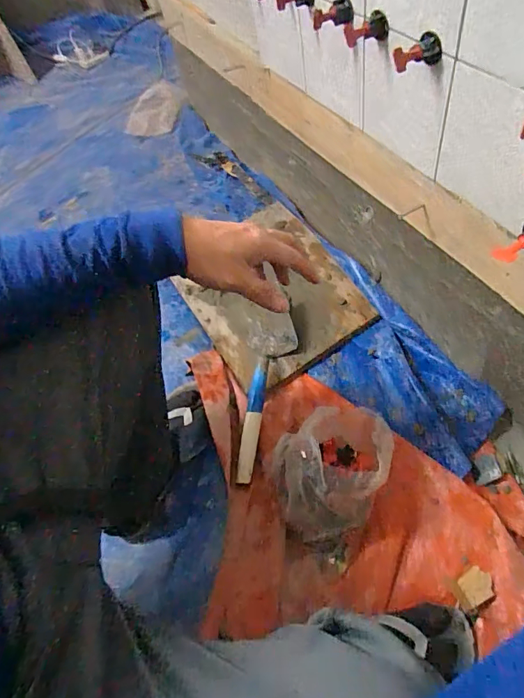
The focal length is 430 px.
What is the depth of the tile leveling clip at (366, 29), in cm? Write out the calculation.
Edge pixels: (344, 33), (388, 24)
Physical span ≈ 5.3 cm
Span in pixels = √((388 - 344)² + (33 - 24)²) = 45 px
Distance from the camera = focal length · physical span / span in pixels = 430 · 5.3 / 45 = 50.6 cm
